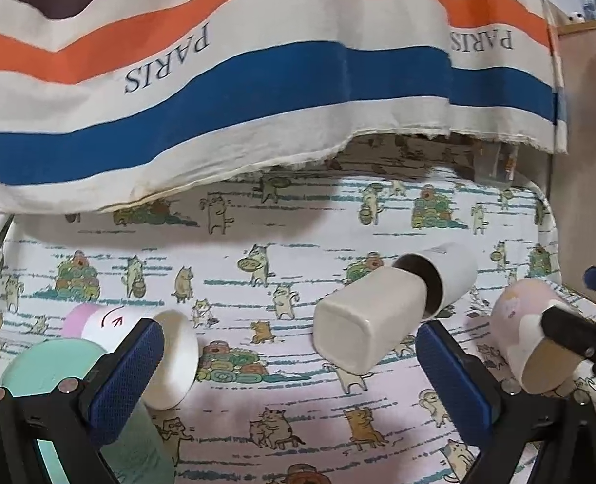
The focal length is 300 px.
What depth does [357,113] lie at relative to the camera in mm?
322

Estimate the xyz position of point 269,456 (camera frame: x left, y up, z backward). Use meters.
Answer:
(0.018, -0.141, -0.160)

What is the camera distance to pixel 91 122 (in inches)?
10.23

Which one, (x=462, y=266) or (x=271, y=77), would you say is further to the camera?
(x=462, y=266)

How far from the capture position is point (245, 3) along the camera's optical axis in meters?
0.213

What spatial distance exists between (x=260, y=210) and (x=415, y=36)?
290mm

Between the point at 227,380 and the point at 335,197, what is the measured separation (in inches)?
9.73

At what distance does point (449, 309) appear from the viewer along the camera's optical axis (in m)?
0.346

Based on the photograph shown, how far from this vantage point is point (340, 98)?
10.47 inches

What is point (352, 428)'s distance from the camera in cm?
18.5

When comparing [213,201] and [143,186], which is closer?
[143,186]

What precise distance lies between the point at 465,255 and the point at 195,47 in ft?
1.296

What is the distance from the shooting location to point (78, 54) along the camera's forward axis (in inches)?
9.53

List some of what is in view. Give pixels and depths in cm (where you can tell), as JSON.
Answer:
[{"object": "cat-print cloth", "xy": [289, 401], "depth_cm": 21.2}, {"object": "teal cup", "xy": [46, 377]}, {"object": "white cup", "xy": [445, 275], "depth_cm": 29.7}, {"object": "small white-and-pink cup", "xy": [167, 360]}, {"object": "beige square-bottomed cup", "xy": [367, 324], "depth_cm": 22.1}]

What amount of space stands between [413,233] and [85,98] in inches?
18.36

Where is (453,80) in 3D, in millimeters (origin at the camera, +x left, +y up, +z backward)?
(-251, 255, -380)

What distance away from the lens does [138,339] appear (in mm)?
91

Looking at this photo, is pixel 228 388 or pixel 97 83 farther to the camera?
pixel 97 83
